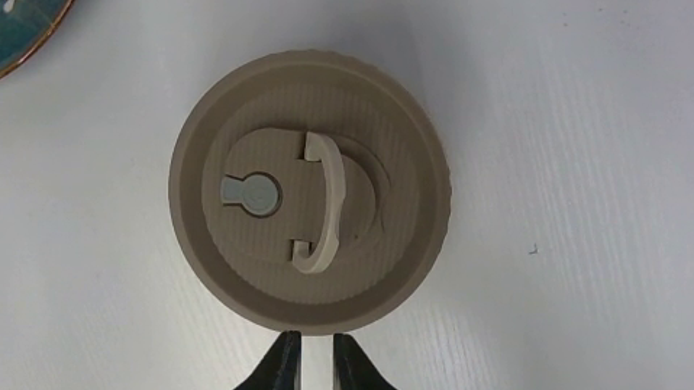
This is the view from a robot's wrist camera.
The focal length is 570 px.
How about the round taupe container at pixel (x=310, y=187), does it exceed 200 mm across? No.
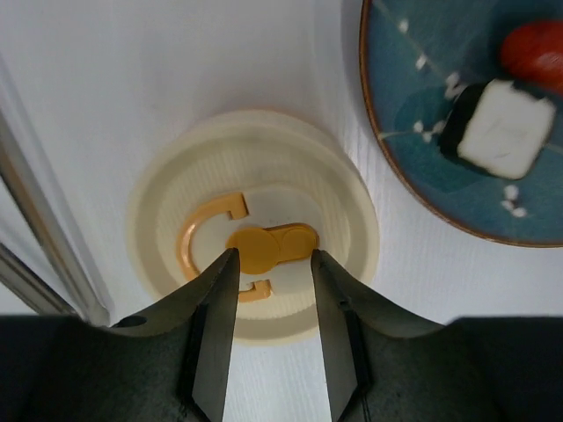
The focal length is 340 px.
How about the sushi at pixel (x=497, y=129), does it exceed 20 mm across? Yes.
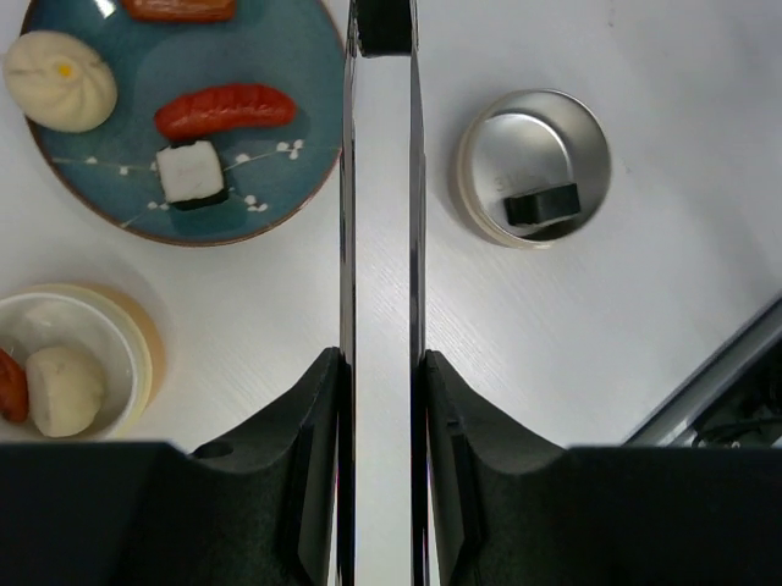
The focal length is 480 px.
How about the sausage at pixel (x=232, y=106), does it exceed 60 mm across? No.
